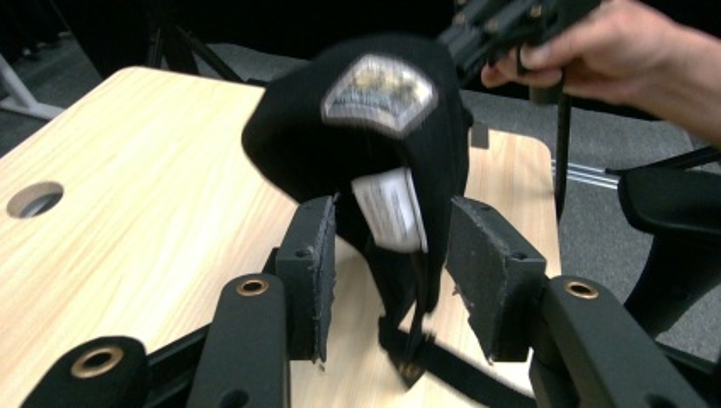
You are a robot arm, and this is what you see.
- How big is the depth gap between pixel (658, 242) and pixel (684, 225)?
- 7.0 centimeters
